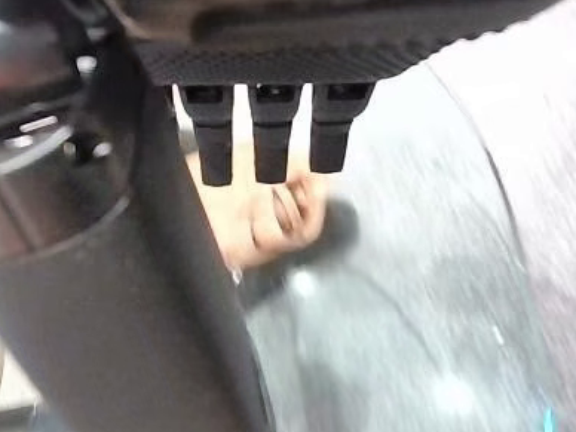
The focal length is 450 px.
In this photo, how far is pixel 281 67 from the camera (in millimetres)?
78

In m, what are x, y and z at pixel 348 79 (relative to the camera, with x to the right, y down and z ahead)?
(0.010, -0.025, 0.082)

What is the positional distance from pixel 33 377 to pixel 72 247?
0.110 feet

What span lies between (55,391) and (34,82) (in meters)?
0.06

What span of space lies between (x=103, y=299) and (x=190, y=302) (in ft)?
0.06

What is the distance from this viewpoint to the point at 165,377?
0.08 m

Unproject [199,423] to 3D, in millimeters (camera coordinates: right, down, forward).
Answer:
(-19, 44, 94)

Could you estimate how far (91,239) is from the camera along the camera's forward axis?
0.203 feet

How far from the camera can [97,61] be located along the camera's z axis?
59 millimetres

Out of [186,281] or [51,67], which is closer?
[51,67]

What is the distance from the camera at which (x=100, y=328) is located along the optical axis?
71 mm

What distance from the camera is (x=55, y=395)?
0.261ft

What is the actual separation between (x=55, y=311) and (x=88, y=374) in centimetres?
1.6

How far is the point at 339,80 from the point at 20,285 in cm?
6.3

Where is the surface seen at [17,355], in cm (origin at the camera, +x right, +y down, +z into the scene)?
(-4.7, 2.4, 7.3)

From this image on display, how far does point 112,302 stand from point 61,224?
0.02 m

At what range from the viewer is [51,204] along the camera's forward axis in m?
0.06

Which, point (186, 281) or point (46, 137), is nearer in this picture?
point (46, 137)

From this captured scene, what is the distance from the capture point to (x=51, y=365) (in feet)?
0.24

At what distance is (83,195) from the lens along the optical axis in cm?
5.9
